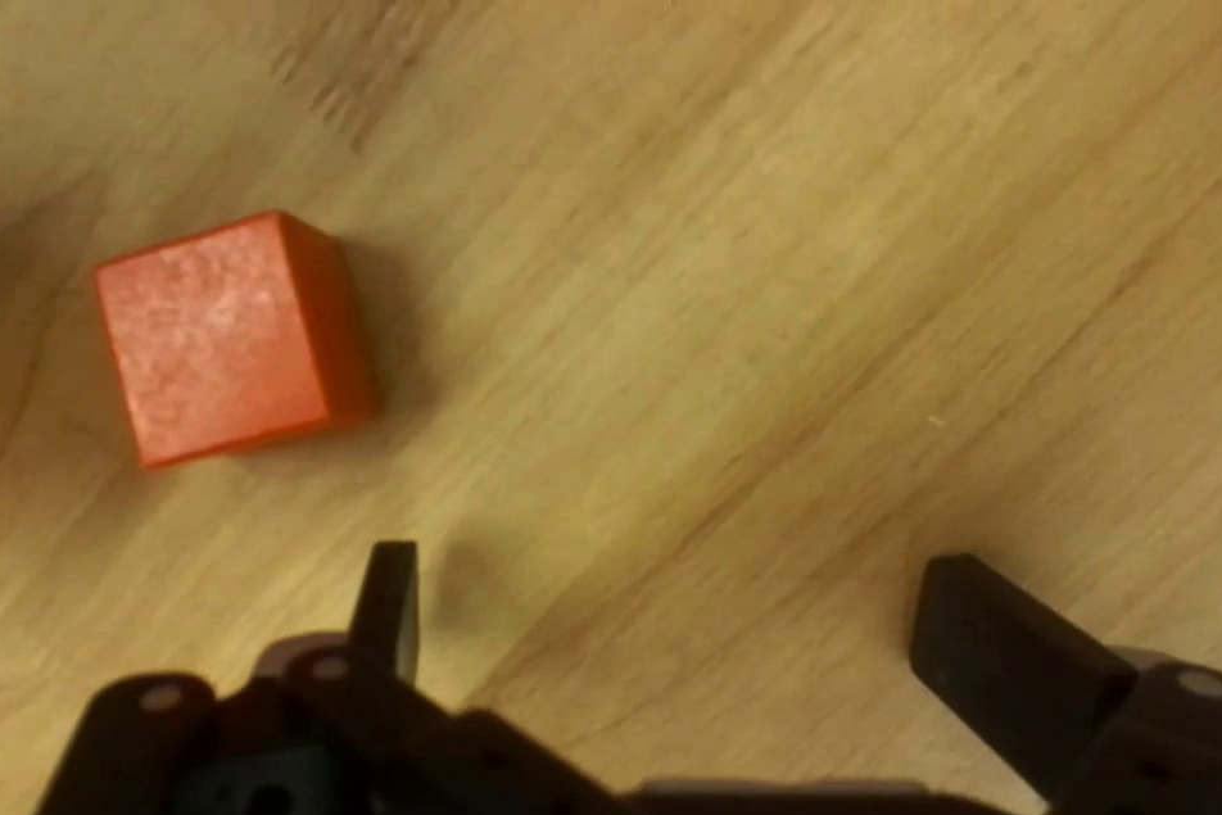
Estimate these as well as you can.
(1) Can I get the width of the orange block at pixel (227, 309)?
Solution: 1.5 inches.
